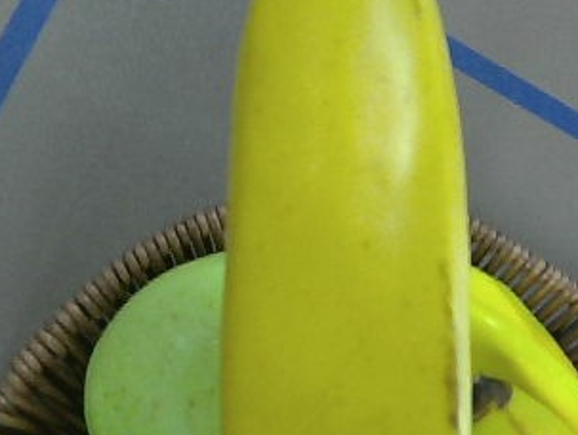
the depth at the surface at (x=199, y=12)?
29.8 centimeters
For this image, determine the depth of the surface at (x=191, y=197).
29.2 centimeters
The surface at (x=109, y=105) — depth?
28.5 centimeters
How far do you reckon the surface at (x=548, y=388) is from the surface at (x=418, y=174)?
15.2 centimeters
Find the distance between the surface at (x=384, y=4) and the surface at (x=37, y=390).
15.8 centimeters
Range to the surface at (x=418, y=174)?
11.7 centimeters
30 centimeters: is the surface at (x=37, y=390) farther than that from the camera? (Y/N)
N
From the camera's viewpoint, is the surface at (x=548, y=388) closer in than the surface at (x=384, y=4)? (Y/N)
N
